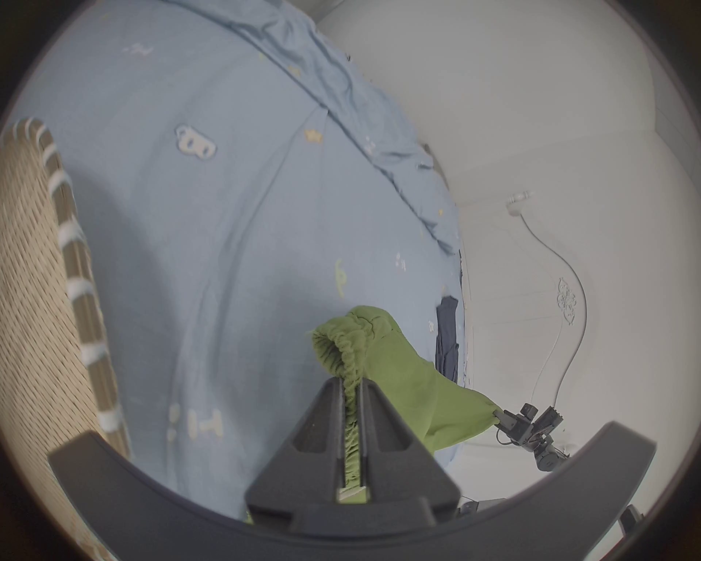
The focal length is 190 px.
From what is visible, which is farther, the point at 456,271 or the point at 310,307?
the point at 456,271

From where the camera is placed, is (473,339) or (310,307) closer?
(310,307)

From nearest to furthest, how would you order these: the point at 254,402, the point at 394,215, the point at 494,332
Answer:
the point at 254,402
the point at 394,215
the point at 494,332

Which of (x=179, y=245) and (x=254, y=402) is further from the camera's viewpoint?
(x=254, y=402)

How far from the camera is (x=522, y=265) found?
796 mm

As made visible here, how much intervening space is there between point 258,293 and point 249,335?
1.61 inches

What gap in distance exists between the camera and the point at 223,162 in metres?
0.155

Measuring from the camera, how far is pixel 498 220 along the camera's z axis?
96.8 centimetres

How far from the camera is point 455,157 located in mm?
1266

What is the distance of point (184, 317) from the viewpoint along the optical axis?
0.118 meters

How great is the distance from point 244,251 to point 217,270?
3.3 centimetres

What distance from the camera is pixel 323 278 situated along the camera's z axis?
0.784ft

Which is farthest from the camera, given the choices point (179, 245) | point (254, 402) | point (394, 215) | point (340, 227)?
point (394, 215)

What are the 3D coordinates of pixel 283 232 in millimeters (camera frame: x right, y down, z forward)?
(-76, -55, 204)

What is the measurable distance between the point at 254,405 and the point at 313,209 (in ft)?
0.775

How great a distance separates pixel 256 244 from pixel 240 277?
0.037m

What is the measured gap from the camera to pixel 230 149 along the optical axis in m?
0.161

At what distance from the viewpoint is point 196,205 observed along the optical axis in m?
0.134

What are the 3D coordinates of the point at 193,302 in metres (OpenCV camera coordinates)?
(-0.126, 0.018, 0.125)

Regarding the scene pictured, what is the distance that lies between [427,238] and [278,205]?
55.1 centimetres

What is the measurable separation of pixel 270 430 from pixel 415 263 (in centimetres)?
46.1

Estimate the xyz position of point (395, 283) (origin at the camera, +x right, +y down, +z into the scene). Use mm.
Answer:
(90, 4, 380)

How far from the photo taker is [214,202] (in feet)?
0.482
